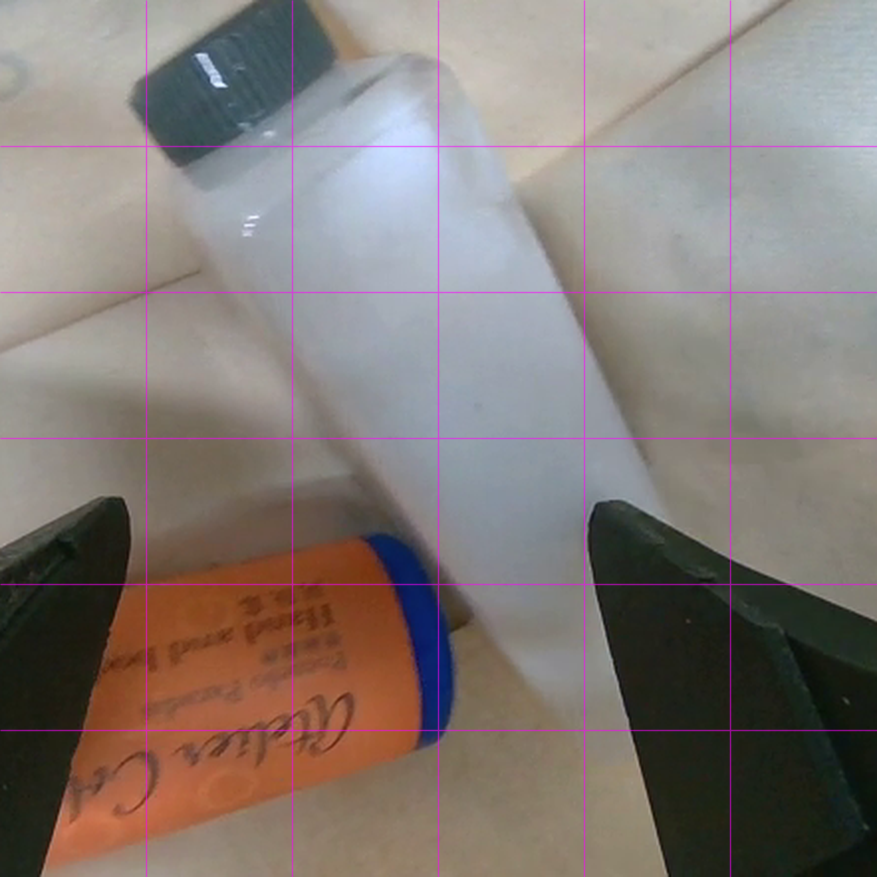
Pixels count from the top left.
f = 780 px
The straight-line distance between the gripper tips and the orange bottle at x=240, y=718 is 4.8 cm.
